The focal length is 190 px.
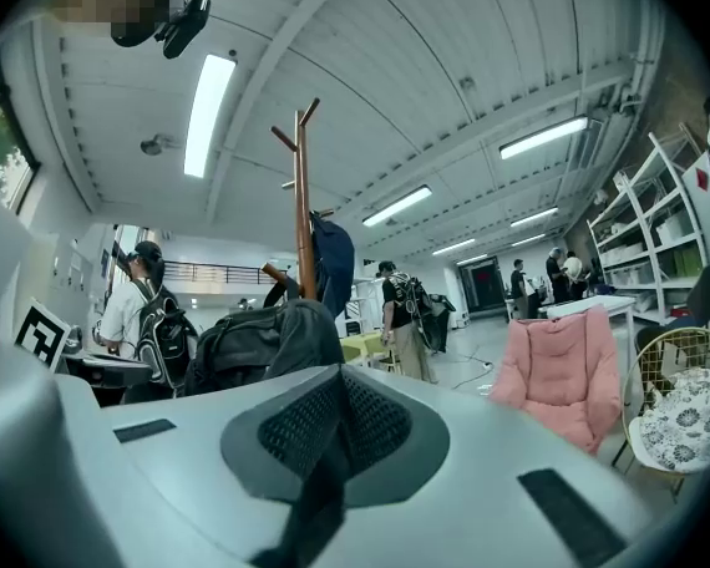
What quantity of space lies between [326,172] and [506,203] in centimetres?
368.7

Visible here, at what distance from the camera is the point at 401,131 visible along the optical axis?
1653 millimetres

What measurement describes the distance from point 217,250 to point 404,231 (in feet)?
13.55

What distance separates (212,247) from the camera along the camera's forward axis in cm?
328.0

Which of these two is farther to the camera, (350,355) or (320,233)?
(350,355)

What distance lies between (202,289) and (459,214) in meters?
5.56

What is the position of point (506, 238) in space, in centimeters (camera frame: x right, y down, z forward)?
(407.4, -117.4, 424.6)

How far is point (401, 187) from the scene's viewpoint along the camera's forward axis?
2.53m

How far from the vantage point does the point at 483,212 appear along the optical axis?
3493 millimetres

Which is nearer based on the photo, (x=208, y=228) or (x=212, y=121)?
(x=212, y=121)

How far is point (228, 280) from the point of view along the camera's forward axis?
3.63m

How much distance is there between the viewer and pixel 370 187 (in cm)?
255.7

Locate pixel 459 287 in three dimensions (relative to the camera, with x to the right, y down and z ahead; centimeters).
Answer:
(287.5, 10.1, 487.7)

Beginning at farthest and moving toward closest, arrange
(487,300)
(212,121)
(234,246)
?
(487,300) → (234,246) → (212,121)

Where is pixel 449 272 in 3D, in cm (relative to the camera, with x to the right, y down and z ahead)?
(252.0, -30.2, 477.6)

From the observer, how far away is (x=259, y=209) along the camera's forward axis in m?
2.59

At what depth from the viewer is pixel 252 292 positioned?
3884 mm

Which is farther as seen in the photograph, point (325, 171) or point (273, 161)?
point (325, 171)

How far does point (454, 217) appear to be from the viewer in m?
3.47

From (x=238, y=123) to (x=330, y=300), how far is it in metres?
1.83

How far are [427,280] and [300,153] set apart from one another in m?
4.83

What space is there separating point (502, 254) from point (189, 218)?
6.94 meters

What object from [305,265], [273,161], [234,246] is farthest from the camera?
[234,246]
